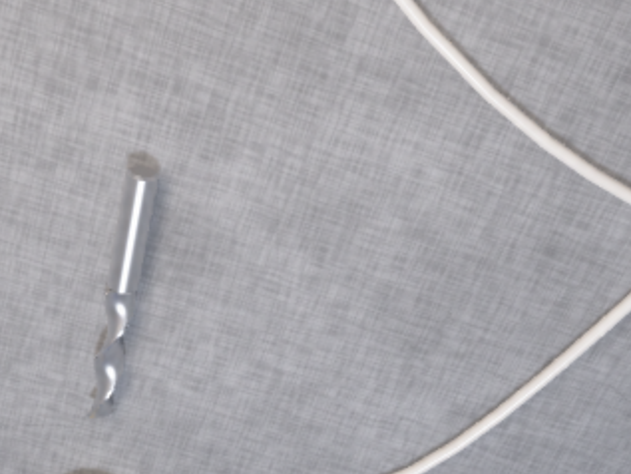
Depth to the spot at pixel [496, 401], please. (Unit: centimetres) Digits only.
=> 42.2
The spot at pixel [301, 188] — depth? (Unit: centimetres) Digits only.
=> 38.1
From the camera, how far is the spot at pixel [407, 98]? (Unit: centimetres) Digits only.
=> 36.4
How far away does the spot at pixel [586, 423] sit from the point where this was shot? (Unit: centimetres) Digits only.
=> 42.6
